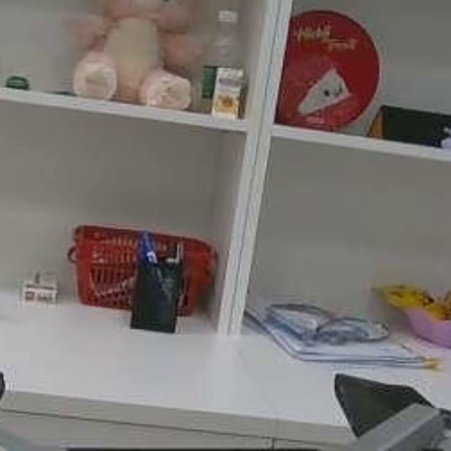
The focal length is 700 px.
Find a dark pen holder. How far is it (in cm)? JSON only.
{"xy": [158, 283], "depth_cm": 109.6}
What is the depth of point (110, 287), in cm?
120.1
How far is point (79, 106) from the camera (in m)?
1.023
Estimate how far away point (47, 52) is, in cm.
130.2
